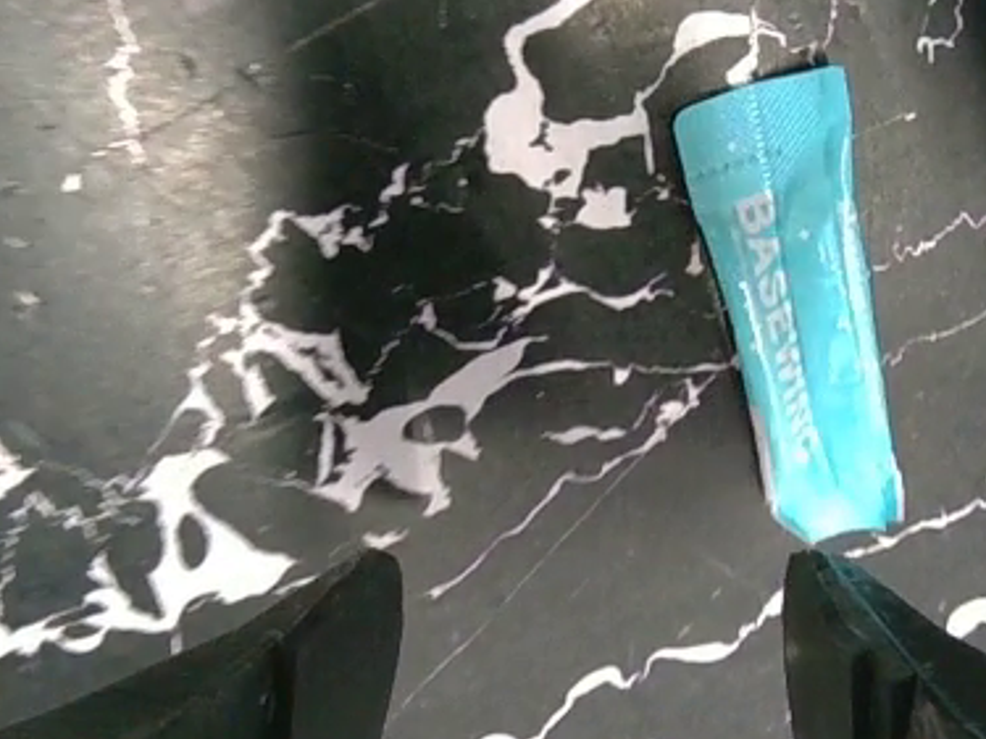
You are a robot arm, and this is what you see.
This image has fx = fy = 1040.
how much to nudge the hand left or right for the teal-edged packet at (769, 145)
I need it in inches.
The off-center distance of the teal-edged packet at (769, 145) from the gripper centerline is 1.0 in right.
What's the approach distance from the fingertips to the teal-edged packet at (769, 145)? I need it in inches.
In the gripper's forward direction, the gap from the tips to the teal-edged packet at (769, 145) measures 1.6 in.
